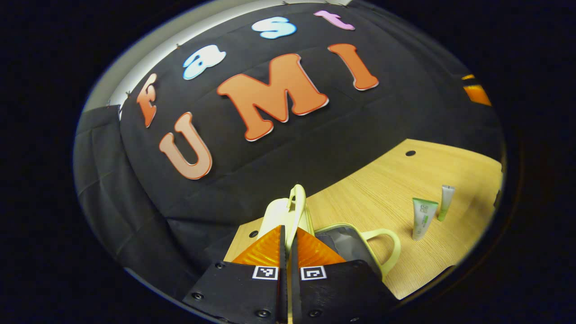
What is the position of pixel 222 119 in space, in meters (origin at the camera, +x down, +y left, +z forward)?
(-0.173, 0.223, 0.430)

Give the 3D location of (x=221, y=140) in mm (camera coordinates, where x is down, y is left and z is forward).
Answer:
(-95, 237, 465)

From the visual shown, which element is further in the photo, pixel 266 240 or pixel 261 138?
pixel 261 138

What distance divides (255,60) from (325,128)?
0.359m

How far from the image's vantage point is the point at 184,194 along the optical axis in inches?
21.19

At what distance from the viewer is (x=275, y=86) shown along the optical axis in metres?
0.393

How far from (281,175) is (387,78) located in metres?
0.615

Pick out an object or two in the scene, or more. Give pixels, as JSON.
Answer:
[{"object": "slimmer tube", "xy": [446, 202]}, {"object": "raised lid", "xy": [281, 211]}, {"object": "wider white-and-green tube", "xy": [423, 218]}, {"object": "wooden table", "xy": [382, 189]}, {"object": "pale yellow suitcase", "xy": [348, 240]}]

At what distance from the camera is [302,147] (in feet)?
1.601

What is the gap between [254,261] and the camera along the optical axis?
0.066 m

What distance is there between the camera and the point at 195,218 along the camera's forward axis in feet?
1.893

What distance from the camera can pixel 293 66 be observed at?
0.361 metres

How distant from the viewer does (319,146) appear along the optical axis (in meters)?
0.487

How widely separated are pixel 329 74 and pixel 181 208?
0.942m

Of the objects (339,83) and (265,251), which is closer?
(265,251)

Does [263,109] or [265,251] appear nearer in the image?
[265,251]

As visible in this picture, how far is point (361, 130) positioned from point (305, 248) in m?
0.503

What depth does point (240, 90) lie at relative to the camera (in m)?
0.389
